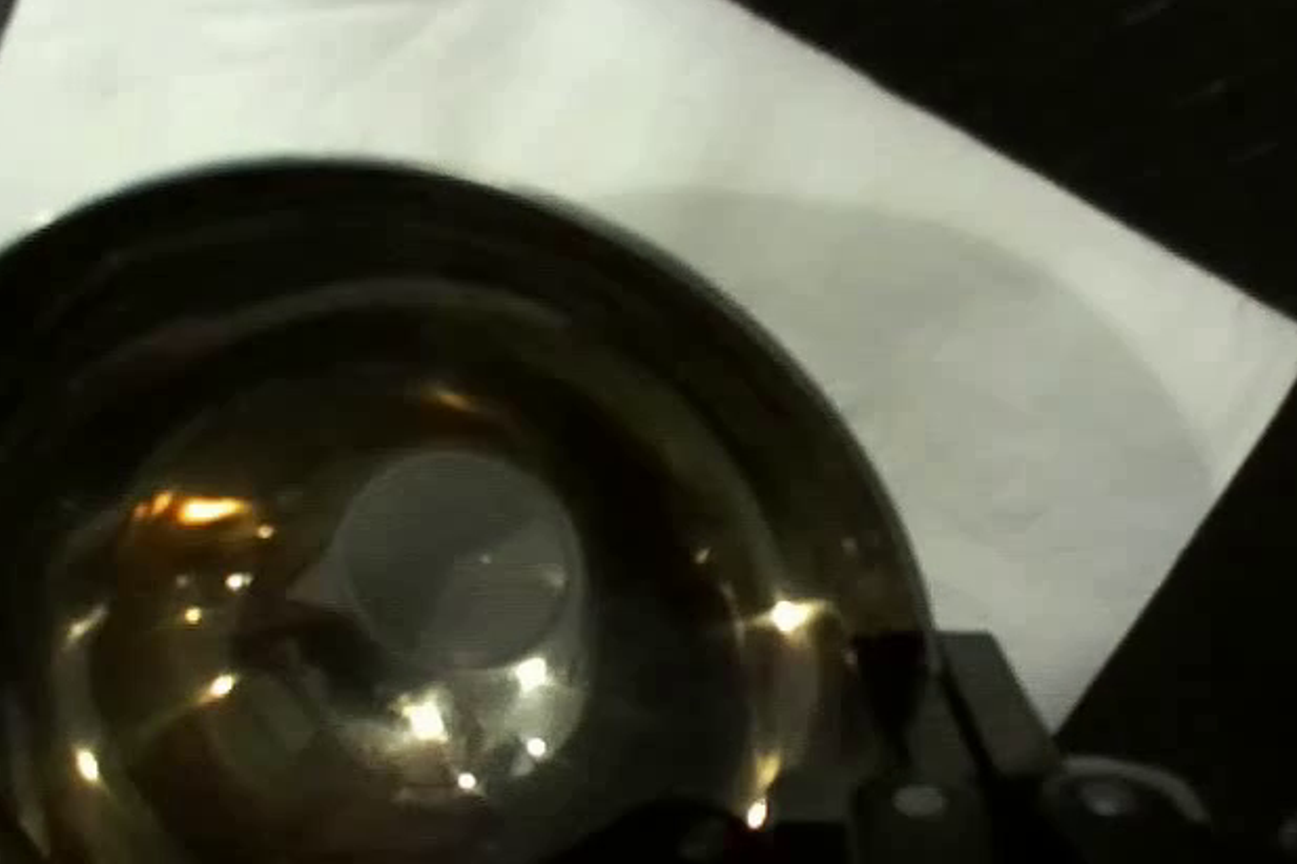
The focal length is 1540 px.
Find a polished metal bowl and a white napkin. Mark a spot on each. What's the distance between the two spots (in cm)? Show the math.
Polished metal bowl: pixel (200, 646), depth ≈ 20.1 cm
White napkin: pixel (286, 13), depth ≈ 19.3 cm
Offset across the image ≈ 8.0 cm
Depth offset = 20.1 - 19.3 = 0.8 cm
Straight-line distance = √(offset across the image² + depth offset²) = √(8.0² + 0.8²) = 8.0 cm
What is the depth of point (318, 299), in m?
0.18
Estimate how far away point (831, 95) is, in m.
0.19
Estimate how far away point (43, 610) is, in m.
0.19
